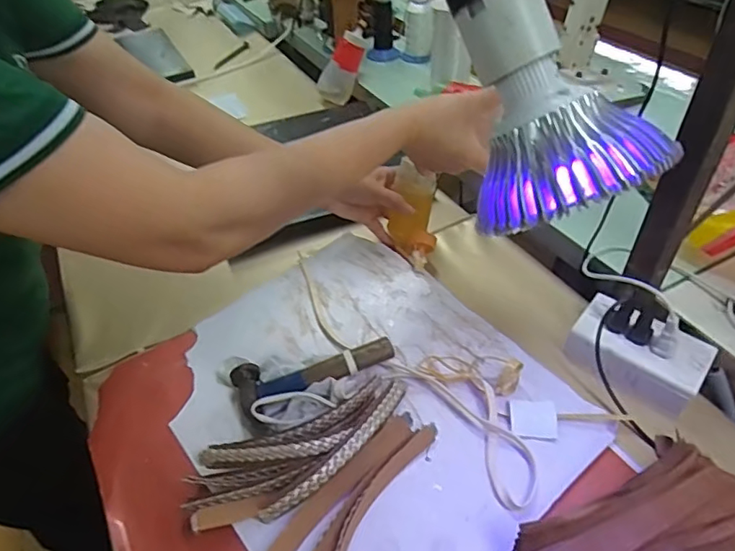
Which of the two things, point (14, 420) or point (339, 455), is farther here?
point (14, 420)

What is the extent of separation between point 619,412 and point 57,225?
48.1 cm

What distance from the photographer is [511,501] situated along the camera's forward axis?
0.44 metres

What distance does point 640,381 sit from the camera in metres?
0.51

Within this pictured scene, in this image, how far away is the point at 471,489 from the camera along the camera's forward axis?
45.5cm

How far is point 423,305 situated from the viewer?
601mm

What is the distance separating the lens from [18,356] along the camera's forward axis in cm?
53.7

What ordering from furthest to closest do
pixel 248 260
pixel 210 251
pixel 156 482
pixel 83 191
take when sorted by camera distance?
pixel 248 260 > pixel 156 482 > pixel 210 251 > pixel 83 191

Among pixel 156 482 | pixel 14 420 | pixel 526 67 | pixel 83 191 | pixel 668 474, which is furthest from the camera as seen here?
pixel 14 420

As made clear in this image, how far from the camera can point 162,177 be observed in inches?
13.16

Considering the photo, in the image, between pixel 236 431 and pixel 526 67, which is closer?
pixel 526 67

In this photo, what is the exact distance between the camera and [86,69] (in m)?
0.54

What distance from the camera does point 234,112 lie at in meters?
1.00

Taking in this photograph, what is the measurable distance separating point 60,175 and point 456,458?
1.242ft

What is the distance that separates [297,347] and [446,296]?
179mm

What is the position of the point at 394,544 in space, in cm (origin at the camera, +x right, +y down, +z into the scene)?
(2.2, 21.6, 42.4)

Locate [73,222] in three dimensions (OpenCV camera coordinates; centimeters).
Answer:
(-17.4, -3.1, 31.2)

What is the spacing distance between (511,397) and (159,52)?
41.30 inches

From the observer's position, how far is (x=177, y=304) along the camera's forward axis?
648mm

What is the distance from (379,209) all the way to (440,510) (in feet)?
1.22

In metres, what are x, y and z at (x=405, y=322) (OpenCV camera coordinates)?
(0.043, 0.053, 0.590)

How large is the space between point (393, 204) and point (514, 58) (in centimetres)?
41.8

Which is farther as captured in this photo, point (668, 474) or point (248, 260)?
point (248, 260)
